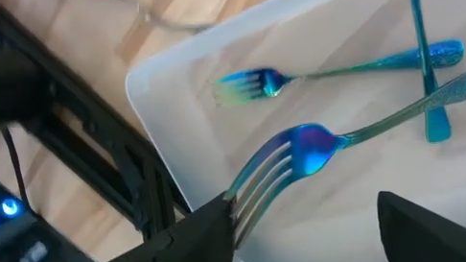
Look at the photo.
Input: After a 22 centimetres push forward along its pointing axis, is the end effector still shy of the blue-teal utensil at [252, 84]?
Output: No
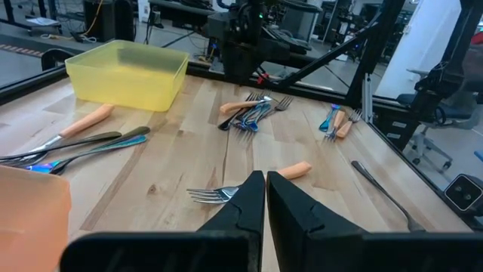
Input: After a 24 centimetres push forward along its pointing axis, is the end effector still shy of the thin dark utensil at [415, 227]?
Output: No
